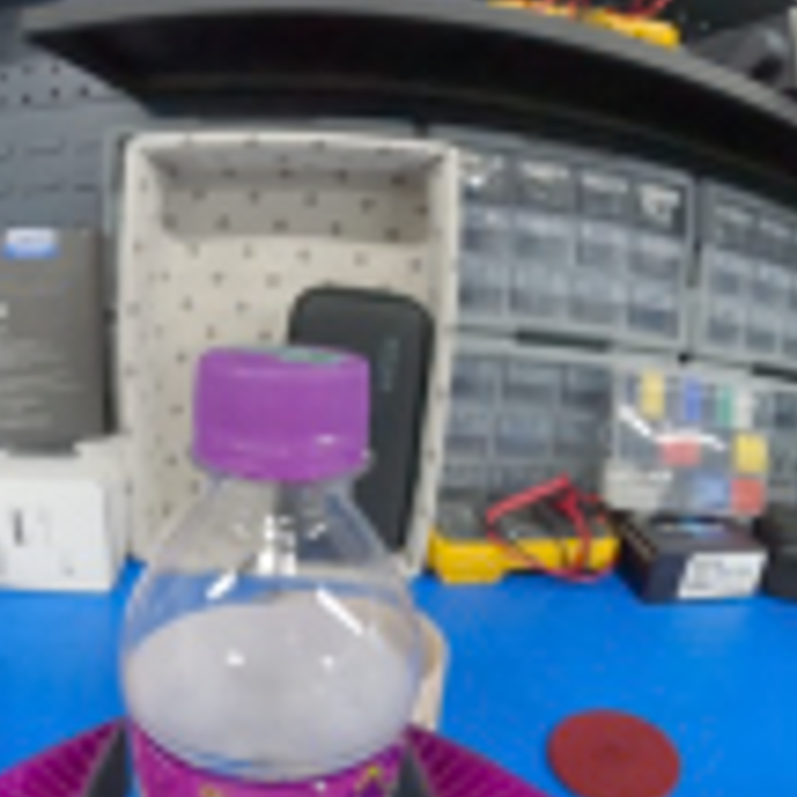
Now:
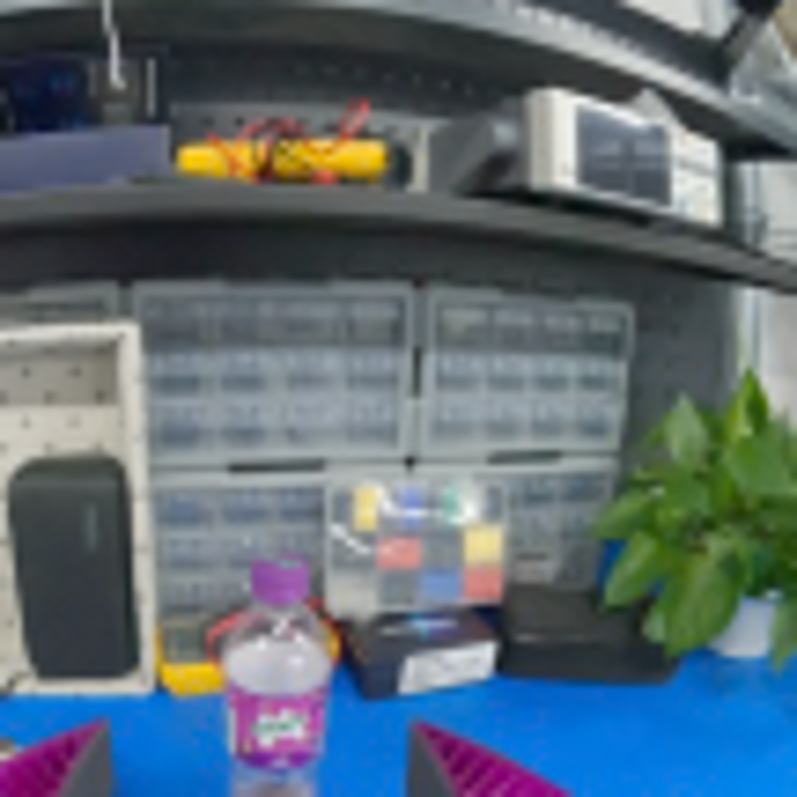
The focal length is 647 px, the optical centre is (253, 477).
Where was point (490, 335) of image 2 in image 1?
[754, 242]
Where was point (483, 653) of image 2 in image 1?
[751, 562]
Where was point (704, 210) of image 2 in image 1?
out of view
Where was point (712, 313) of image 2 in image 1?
out of view
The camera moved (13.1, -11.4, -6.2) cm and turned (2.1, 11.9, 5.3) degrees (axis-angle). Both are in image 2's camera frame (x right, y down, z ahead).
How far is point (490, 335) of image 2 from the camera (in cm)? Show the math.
In image 1: (754, 242)
Lens distortion: too large to triangulate
Depth by eye ≈ 63.4 cm
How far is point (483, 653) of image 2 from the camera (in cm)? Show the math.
In image 1: (751, 562)
Lens distortion: too large to triangulate
Depth by eye ≈ 59.1 cm
